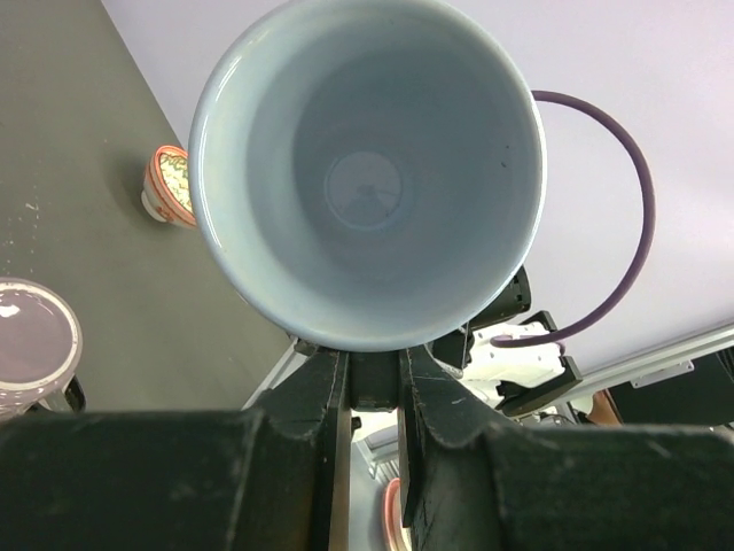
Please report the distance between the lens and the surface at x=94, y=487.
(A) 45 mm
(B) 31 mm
B
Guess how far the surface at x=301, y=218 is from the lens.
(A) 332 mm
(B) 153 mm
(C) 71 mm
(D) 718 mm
B
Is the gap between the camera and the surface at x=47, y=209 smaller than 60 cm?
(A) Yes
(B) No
A
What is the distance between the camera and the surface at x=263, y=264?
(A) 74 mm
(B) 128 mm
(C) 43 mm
B
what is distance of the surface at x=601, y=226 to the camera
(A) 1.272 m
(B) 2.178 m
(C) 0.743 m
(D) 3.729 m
C
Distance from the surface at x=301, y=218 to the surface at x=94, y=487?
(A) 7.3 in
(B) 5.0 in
B
